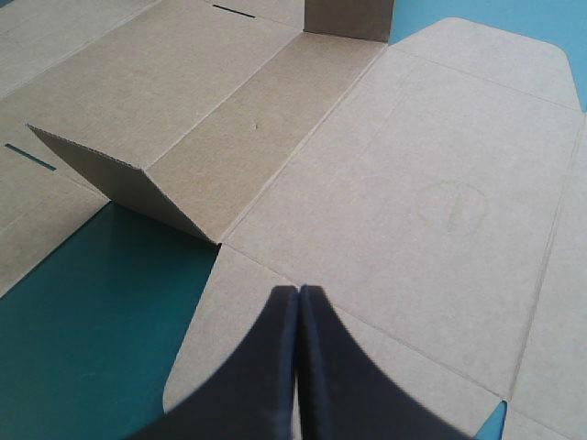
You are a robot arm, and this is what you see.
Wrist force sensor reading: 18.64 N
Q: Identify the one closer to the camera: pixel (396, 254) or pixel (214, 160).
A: pixel (396, 254)
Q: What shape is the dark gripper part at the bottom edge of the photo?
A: It widens at the base and narrows upward to two thin, blunt tips side by side.
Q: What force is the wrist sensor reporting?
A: 18.64 N
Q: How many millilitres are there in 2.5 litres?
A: 2500 millilitres
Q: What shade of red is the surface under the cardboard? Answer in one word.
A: Teal
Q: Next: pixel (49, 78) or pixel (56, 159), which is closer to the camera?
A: pixel (56, 159)
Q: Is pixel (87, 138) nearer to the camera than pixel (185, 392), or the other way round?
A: pixel (185, 392)
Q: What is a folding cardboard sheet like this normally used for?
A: Making a box for packing things
